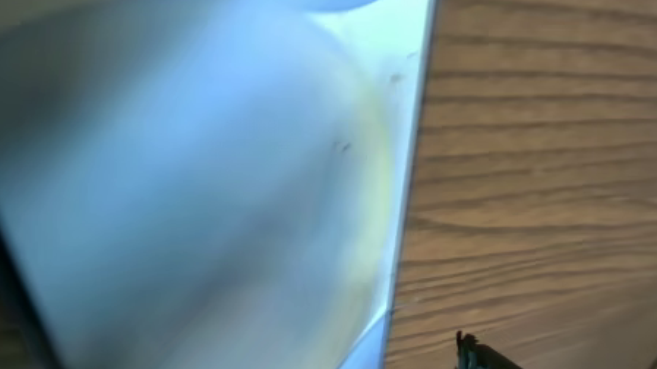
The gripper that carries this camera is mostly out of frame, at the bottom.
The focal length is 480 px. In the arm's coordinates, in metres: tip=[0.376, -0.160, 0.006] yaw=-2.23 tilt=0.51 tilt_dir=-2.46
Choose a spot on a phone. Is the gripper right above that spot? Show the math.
Phone: at (157, 79)
Going straight down, the gripper lands at: (277, 332)
Gap right in the picture ≈ -0.016 m
Gap up in the picture ≈ 0.057 m
Picture right, in the arm's axes = (cos(yaw), sin(yaw)) = (cos(-2.23), sin(-2.23)) = (-0.612, -0.790)
Picture up, in the arm's axes = (-sin(yaw), cos(yaw)) = (0.790, -0.612)
Move = gap right · picture right + gap up · picture up = -0.016 · (-0.612, -0.790) + 0.057 · (0.790, -0.612) = (0.055, -0.022) m
New position = tip + move = (0.376, -0.160) + (0.055, -0.022) = (0.431, -0.182) m
Distance to move = √(0.055² + (-0.022)²) = 0.059 m
Lined up (within 0.02 m)? 0.059 ≥ 0.02, so no
